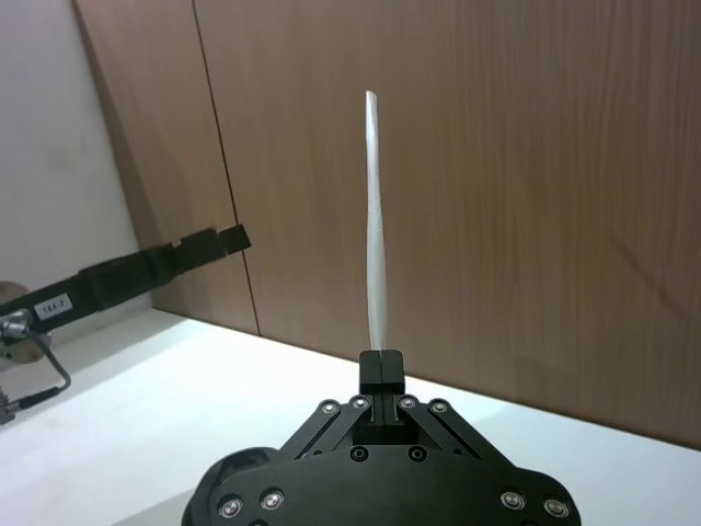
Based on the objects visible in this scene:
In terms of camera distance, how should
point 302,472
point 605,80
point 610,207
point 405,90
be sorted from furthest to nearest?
1. point 405,90
2. point 610,207
3. point 605,80
4. point 302,472

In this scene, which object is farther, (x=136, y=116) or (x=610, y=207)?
(x=136, y=116)

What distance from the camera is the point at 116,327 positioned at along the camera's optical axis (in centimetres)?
91.5

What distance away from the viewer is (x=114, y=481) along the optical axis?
0.465 m

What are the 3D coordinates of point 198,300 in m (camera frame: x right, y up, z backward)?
(-0.316, -0.078, -0.885)

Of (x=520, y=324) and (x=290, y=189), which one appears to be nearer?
(x=520, y=324)

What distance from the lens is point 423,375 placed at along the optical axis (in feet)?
1.901

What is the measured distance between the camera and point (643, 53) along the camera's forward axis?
0.334 metres

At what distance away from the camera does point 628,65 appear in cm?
34.2

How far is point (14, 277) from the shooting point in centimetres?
80.8

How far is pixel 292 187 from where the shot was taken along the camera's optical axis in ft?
2.020

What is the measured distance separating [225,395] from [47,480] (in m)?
0.214

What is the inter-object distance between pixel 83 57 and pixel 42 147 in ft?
0.657

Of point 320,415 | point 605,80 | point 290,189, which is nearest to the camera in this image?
point 320,415

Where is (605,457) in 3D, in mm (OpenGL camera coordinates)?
(242, -187, -409)

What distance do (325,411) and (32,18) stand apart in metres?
0.993

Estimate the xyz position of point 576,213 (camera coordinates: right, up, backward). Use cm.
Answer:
(21.0, 4.7, -40.2)

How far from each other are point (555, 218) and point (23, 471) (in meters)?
0.662

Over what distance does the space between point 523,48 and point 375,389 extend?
362 millimetres

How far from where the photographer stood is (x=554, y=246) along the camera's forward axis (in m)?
0.424

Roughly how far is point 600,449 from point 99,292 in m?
0.456

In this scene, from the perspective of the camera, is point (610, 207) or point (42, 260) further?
point (42, 260)

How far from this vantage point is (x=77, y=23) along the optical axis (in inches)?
32.77
